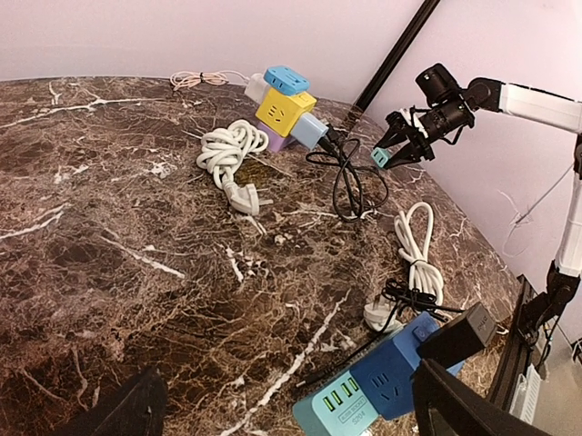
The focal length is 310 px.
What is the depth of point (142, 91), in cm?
43.0
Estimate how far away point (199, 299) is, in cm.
25.5
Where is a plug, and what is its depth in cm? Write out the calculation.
Position in the image: (243, 199)
Edge pixels: (235, 208), (254, 186)
Apparent span = √((254 − 235)² + (208 − 186)²) = 29 px
True span ≈ 3.1 cm
Distance = focal length × true span / apparent span = 310 × 3.1 / 29 = 33.1 cm
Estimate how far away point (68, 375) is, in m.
0.160
